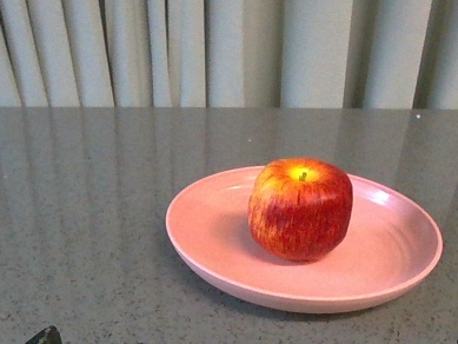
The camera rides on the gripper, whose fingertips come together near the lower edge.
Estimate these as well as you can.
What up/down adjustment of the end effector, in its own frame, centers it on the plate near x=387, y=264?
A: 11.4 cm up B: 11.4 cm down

B

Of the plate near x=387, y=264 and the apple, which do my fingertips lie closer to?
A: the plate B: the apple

B

